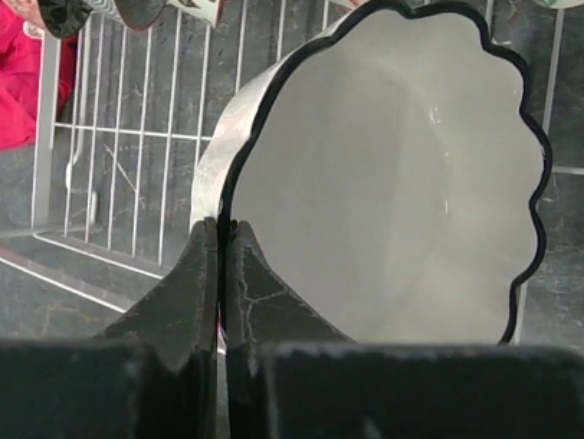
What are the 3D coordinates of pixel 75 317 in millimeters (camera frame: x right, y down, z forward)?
(-193, 88, 491)

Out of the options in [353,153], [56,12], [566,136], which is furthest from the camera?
[56,12]

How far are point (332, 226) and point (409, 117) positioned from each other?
0.163ft

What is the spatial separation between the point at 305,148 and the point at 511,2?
0.154 meters

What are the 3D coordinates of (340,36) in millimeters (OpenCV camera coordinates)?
(14, -53, 163)

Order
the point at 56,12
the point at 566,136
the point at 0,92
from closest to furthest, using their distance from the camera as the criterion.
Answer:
the point at 566,136 < the point at 56,12 < the point at 0,92

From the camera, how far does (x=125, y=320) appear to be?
84 mm

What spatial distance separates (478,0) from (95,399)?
0.294 meters

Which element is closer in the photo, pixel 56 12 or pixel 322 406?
pixel 322 406

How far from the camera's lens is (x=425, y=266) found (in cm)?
22.5

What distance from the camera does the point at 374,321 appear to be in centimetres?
21.4

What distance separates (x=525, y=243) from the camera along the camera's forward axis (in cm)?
21.7

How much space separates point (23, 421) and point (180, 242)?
383 millimetres

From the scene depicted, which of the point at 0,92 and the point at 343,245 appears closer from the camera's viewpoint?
the point at 343,245

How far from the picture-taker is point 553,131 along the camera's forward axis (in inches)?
10.56

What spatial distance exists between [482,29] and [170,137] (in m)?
0.261

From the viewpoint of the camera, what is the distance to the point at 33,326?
53.2 cm

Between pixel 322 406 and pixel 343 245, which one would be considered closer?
pixel 322 406

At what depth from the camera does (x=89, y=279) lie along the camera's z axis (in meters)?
0.475

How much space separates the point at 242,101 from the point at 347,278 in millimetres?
79

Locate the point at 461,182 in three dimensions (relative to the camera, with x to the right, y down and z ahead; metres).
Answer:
(0.064, -0.015, 0.223)

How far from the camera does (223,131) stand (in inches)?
6.25

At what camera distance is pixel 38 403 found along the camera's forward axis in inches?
1.24
